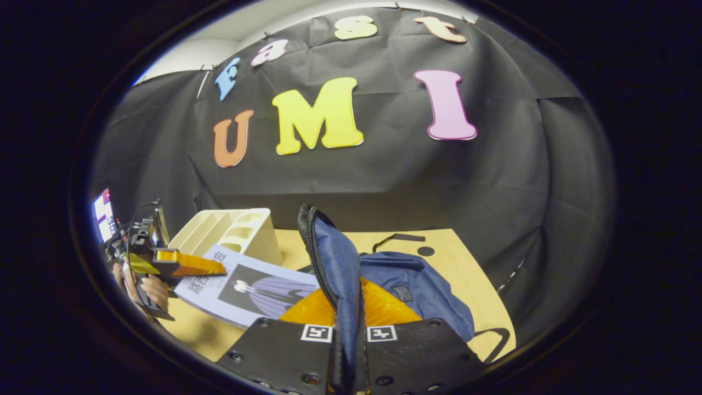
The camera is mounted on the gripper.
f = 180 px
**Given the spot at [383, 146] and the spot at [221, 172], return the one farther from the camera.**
the spot at [221, 172]

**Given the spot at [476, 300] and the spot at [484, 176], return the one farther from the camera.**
the spot at [484, 176]

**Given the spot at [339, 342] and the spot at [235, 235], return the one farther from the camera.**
the spot at [235, 235]

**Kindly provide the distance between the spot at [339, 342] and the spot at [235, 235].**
442 millimetres

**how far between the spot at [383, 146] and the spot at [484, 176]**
365 millimetres

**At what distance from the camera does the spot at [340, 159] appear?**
580 millimetres

